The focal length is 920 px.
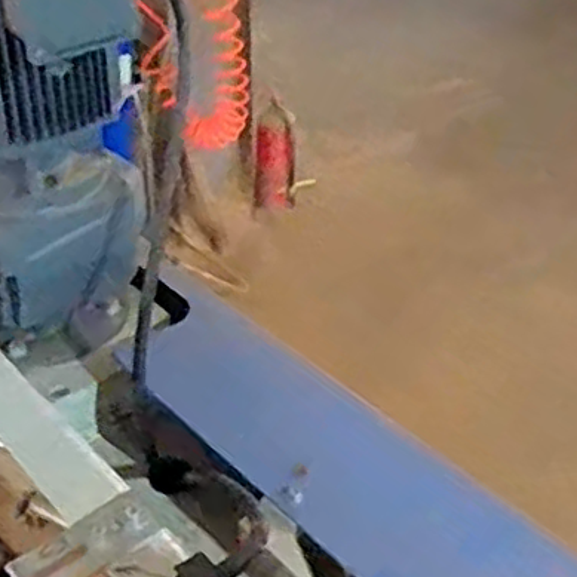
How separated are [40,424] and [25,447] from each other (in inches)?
1.04

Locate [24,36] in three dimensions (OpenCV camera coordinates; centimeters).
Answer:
(-20.6, -19.7, 69.5)

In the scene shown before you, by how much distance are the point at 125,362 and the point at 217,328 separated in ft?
0.326

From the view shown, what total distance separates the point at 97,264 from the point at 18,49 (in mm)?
255

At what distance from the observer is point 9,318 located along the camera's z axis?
2.903ft

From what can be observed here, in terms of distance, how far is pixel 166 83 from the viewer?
2395 mm

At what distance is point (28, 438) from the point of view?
90.3 cm

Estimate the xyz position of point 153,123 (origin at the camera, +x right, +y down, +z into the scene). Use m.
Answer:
(-0.364, -0.444, 2.432)

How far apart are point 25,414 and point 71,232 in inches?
7.51

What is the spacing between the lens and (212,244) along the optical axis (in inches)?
101.68

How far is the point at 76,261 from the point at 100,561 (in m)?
0.387

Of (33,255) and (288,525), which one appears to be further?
(33,255)

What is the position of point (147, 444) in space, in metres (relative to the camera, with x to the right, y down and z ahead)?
(-0.136, 0.150, 0.880)

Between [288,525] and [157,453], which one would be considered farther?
[157,453]

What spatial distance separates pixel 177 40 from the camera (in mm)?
2297

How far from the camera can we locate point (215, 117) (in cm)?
244.9

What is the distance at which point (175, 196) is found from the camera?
2.480 m

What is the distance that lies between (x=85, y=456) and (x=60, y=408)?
5.7 cm

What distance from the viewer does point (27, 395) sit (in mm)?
904

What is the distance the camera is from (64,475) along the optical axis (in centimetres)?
91.6
